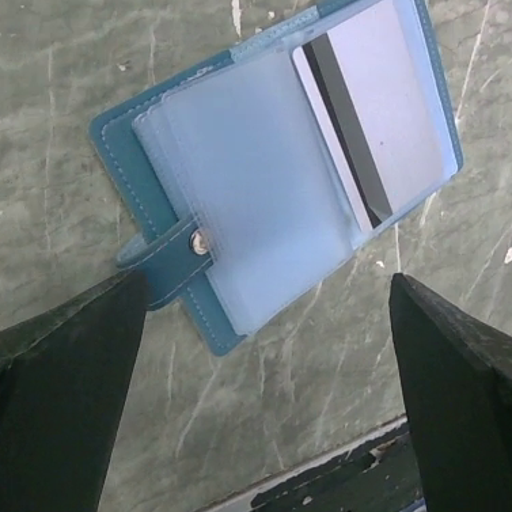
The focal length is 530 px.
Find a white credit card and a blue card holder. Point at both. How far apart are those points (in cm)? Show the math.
White credit card: pixel (357, 71), depth ≈ 21.5 cm
Blue card holder: pixel (217, 159), depth ≈ 18.2 cm
Gap in the image plane ≈ 6.6 cm
Depth gap = 21.5 - 18.2 = 3.3 cm
Total distance = √(gap in the image plane² + depth gap²) = √(6.6² + 3.3²) = 7.4 cm
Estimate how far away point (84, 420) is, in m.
0.111
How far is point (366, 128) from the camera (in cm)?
22.3
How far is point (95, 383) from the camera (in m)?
0.118
